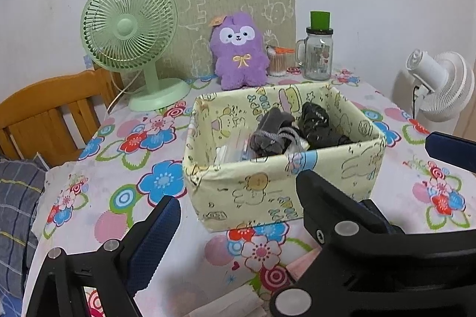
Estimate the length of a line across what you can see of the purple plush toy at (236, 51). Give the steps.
Actual size ≈ 12.5 cm
Edges: (215, 56), (263, 46)
Size in the image = √((263 − 215)² + (56 − 46)²) = 49 px
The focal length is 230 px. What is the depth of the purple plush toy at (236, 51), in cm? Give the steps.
Depth = focal length × actual size ÷ size in the image = 230 × 12.5 ÷ 49 = 58.7 cm
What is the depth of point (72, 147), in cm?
65.4
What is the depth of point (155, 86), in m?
0.527
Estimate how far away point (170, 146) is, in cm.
37.6
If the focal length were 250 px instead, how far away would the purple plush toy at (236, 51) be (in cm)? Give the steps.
Depth = focal length × actual size ÷ size in the image = 250 × 12.5 ÷ 49 = 63.8 cm
